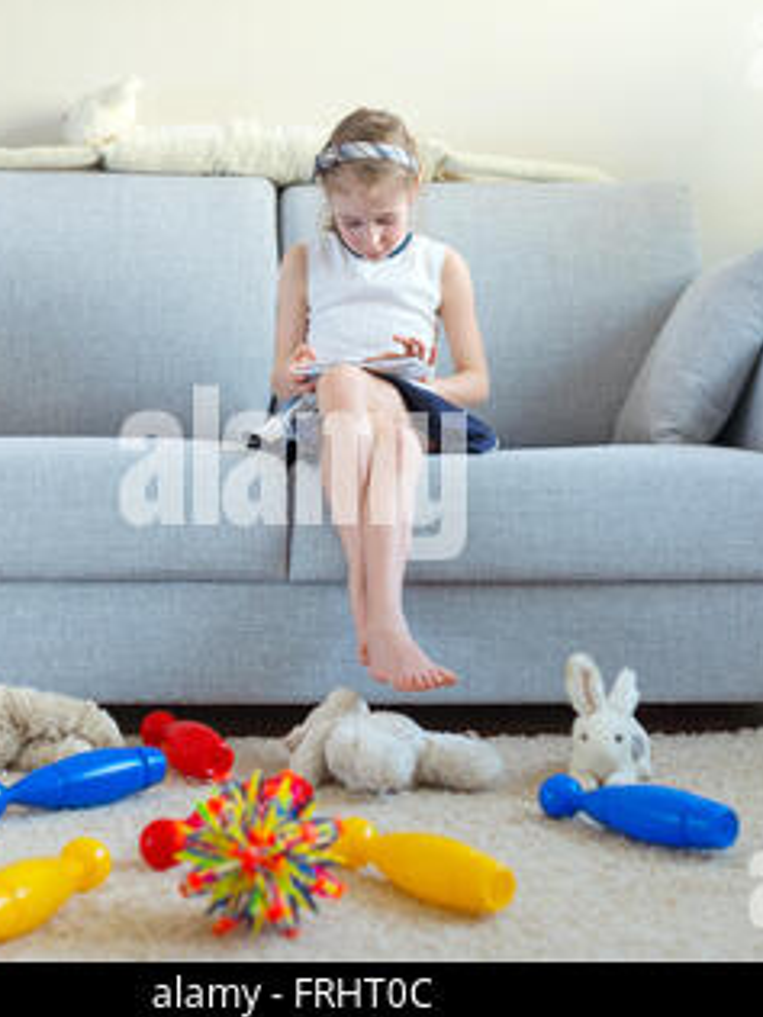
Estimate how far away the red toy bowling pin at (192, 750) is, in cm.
178.7
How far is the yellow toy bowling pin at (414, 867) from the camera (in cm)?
131.2
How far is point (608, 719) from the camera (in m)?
1.73
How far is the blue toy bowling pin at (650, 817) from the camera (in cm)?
149.0
